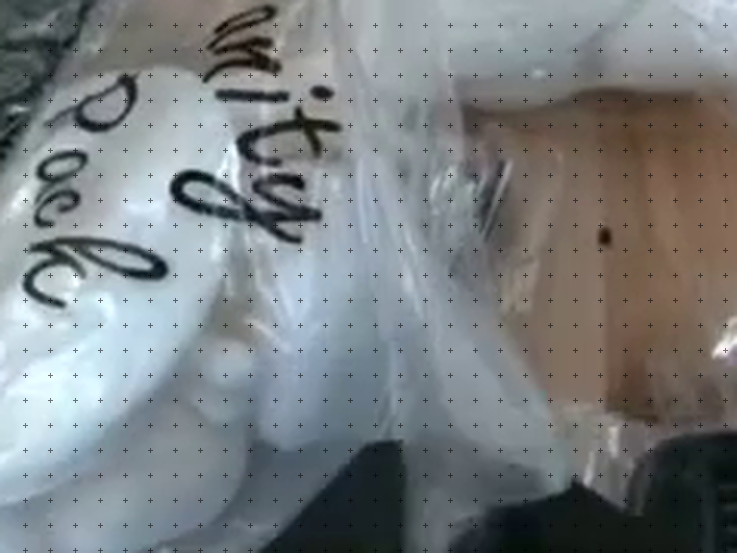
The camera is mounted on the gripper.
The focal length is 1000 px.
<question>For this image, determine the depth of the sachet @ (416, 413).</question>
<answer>10.5 centimetres.</answer>
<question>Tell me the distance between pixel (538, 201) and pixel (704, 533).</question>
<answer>6.5 centimetres.</answer>
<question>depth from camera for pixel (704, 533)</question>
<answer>9.6 centimetres.</answer>
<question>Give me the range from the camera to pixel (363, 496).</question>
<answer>8.8 centimetres.</answer>
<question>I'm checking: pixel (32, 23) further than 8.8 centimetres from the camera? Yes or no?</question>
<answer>Yes.</answer>
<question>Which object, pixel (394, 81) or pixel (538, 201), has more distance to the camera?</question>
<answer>Pixel (538, 201).</answer>
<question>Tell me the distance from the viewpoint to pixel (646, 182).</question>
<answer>15.2 centimetres.</answer>
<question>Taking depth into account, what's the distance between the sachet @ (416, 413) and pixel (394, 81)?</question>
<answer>4.2 centimetres.</answer>
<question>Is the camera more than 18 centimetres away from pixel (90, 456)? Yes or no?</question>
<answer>No.</answer>
